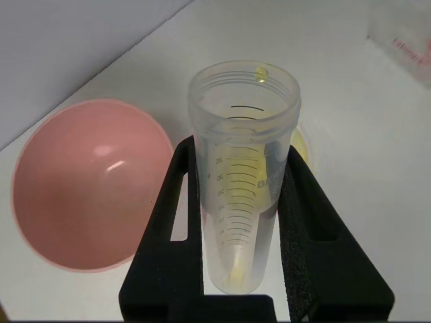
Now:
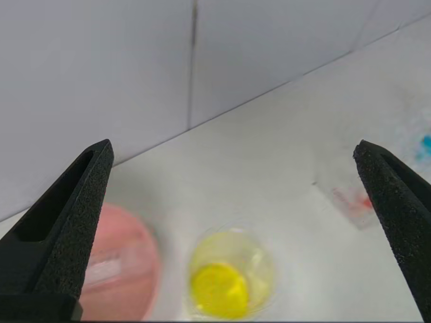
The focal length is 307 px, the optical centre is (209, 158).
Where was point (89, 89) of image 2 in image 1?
out of view
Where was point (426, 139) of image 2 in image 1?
out of view
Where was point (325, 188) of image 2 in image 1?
[383, 40]
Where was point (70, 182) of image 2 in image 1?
on the gripper
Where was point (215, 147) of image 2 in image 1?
[237, 11]
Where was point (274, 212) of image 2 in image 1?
[316, 81]
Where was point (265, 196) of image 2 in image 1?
[305, 63]
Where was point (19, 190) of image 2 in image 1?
[26, 98]
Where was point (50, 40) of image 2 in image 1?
out of view
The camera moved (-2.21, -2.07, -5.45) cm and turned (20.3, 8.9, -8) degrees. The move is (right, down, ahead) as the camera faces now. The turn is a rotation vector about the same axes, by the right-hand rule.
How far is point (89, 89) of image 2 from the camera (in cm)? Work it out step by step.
Same point in image 1: out of view, so can't triangulate
Depth by eye ≈ 31.3 cm
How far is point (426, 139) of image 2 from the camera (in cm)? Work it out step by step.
Same point in image 1: out of view, so can't triangulate
Depth by eye ≈ 50.9 cm
